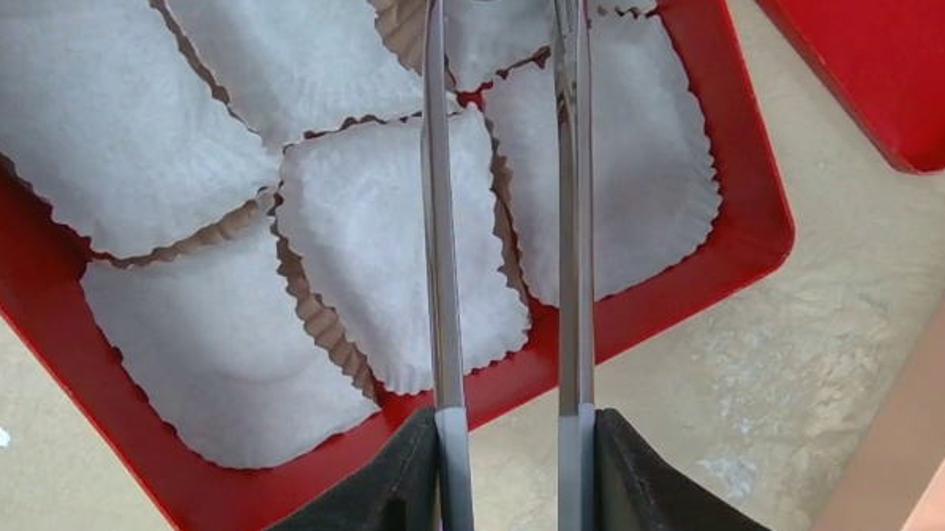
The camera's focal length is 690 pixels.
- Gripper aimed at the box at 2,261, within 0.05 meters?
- no
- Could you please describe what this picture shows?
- A gripper with two long metal fingers is held over a red tray filled with white, crinkle-edged paper pieces, on a pale surface.
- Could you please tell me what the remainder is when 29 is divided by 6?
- The remainder is 5.
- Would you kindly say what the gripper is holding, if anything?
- Nothing that can be seen
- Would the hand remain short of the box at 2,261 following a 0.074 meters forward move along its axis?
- no
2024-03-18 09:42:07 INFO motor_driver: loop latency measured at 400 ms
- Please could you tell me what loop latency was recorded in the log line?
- The recorded loop latency was 400 ms.
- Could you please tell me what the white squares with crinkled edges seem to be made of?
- They seem to be made of thin paper.
